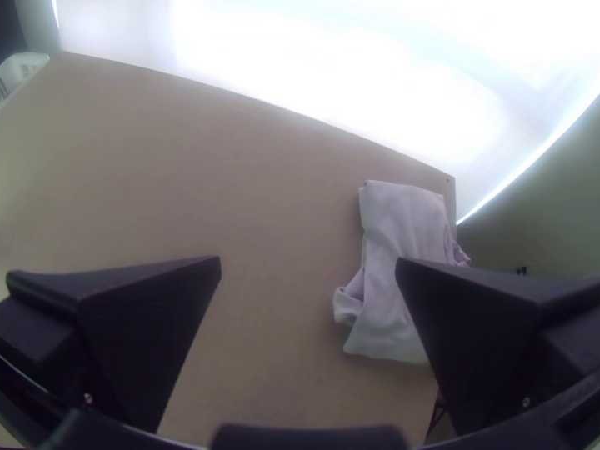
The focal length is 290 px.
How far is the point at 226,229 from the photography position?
0.430 metres

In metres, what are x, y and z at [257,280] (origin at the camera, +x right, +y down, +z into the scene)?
(-0.062, 0.081, 0.406)

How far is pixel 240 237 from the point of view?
429mm

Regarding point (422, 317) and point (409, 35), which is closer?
point (422, 317)

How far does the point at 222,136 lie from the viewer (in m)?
0.504

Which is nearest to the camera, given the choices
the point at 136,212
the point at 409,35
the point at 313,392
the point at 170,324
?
the point at 170,324

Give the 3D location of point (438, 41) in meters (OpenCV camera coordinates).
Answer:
(0.305, -0.395, 0.477)

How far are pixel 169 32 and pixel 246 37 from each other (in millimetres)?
272

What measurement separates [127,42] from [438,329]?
112.5 cm

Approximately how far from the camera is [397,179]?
535mm

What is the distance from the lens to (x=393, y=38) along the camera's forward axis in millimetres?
516

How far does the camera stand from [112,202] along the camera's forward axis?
0.407m

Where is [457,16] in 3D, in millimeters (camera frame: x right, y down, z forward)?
(330, -425, 408)

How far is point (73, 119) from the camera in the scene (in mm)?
456

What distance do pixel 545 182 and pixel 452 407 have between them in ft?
3.186

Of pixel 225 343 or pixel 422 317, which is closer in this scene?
pixel 422 317

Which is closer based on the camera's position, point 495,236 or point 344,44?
point 344,44

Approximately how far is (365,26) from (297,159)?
0.354 m

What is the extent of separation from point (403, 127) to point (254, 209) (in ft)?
1.677

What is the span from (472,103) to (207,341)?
754mm

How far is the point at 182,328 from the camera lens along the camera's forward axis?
80 mm

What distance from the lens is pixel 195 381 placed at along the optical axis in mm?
327

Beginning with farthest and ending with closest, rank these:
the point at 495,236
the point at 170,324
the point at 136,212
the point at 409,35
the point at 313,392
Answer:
the point at 495,236 → the point at 409,35 → the point at 136,212 → the point at 313,392 → the point at 170,324
